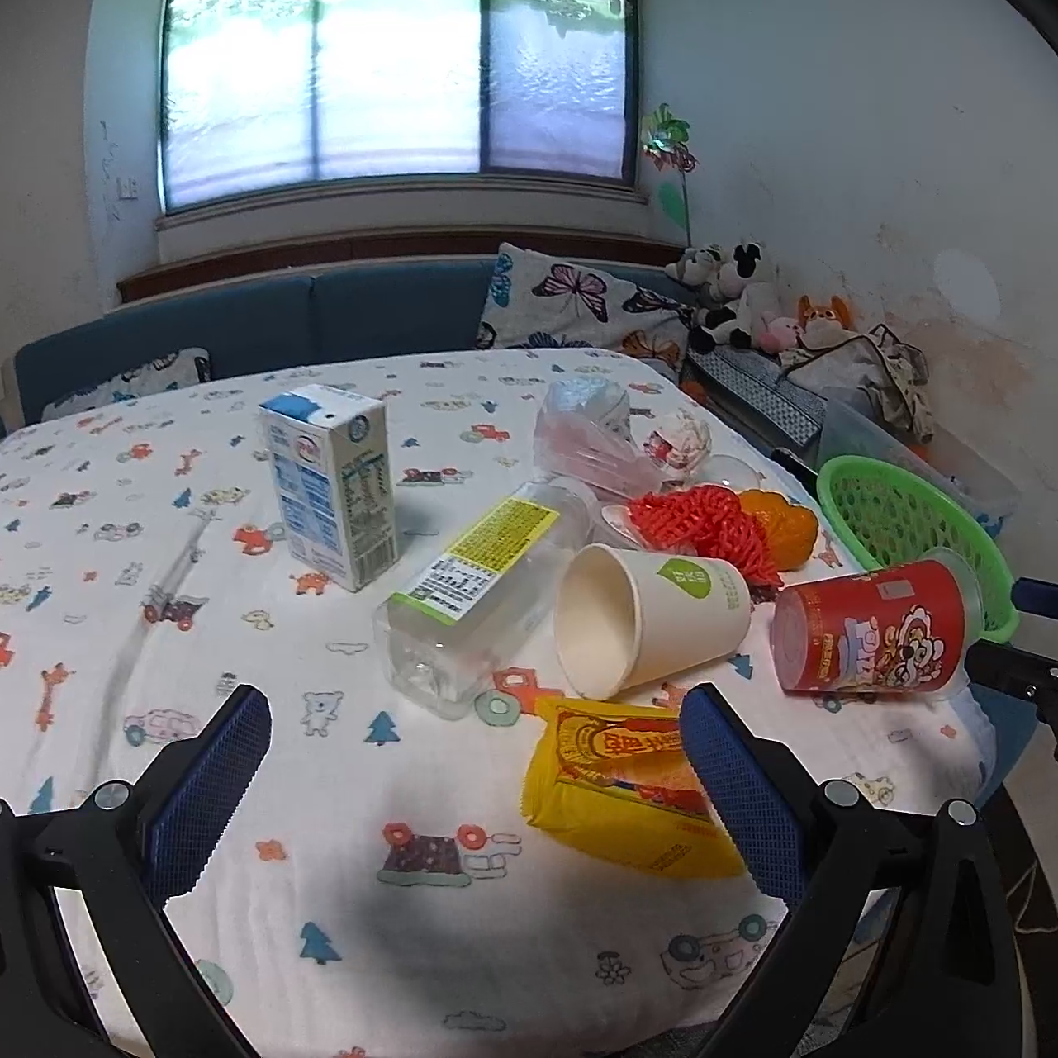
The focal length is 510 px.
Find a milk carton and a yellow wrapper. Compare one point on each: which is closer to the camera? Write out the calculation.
Milk carton: pixel (327, 437), depth ≈ 23.4 cm
Yellow wrapper: pixel (611, 784), depth ≈ 16.0 cm
Comparison: 16.0 < 23.4
Closer to the camera: yellow wrapper
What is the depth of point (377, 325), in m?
1.27
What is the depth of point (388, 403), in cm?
52.2
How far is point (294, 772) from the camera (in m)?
0.20
